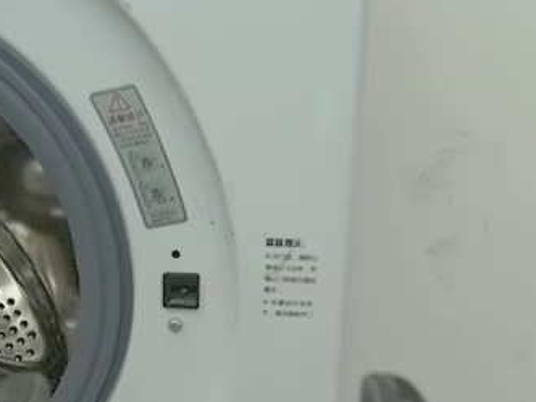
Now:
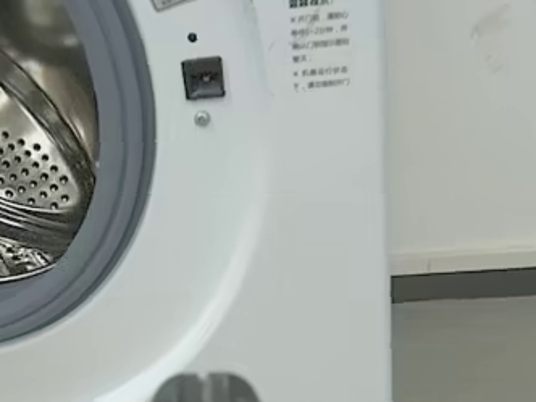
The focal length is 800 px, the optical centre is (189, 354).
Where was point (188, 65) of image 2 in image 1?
[168, 277]
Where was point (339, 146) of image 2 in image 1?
[298, 368]
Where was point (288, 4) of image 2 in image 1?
[265, 242]
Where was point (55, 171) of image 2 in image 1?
[24, 326]
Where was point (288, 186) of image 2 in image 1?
[247, 397]
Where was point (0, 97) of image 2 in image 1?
out of view
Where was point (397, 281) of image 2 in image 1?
out of view
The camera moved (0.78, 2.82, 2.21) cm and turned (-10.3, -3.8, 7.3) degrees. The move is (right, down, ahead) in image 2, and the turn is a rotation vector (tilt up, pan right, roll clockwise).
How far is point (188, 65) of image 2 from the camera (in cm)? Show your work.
In image 1: (168, 277)
Lens distortion: small
Without the rotation = (168, 277) rotated by (10.3, 3.8, -7.3) degrees = (202, 128)
Shift in y = 128 - 65 = 63 px
Pixels from centre = 128 - 354 = -226 px
Depth = (focal length * move down - pixels from centre * move ahead) / shift = (800 * 2.82 - (-226) * 2.21) / 63 = (2256 - (-499.46)) / 63 = 2755.46 / 63 = 43.7 cm
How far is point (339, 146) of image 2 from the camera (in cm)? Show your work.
In image 1: (298, 368)
Lens distortion: small
Without the rotation = (298, 368) rotated by (10.3, 3.8, -7.3) degrees = (346, 205)
Shift in y = 205 - 146 = 59 px
Pixels from centre = 205 - 354 = -149 px
Depth = (focal length * move down - pixels from centre * move ahead) / shift = (800 * 2.82 - (-149) * 2.21) / 59 = (2256 - (-329.29)) / 59 = 2585.29 / 59 = 43.8 cm
